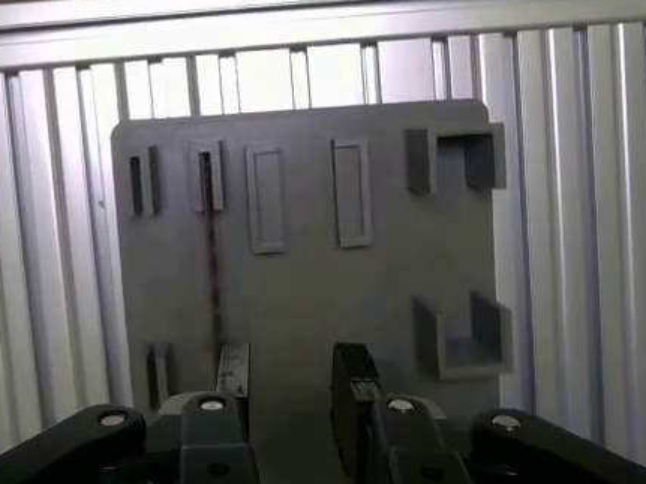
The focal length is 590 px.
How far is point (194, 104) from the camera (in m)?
0.328
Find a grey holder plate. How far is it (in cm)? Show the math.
Position in the image: (354, 212)
Opposite edges: (126, 312), (491, 288)
Apparent size = sqrt((491 - 126)^2 + (312 - 288)^2) = 366 px
True size ≈ 20.3 cm
Depth = focal length * true size / apparent size = 590 * 20.3 / 366 = 32.7 cm
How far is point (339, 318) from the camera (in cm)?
32.9
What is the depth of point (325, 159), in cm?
32.2
